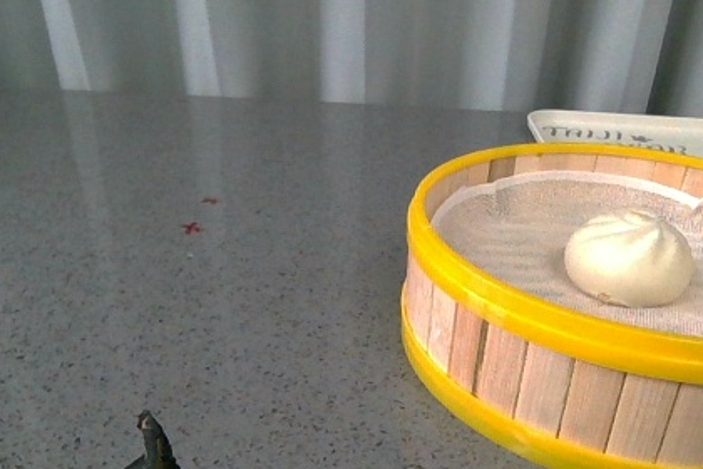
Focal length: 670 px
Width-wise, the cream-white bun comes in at 5.8 cm.
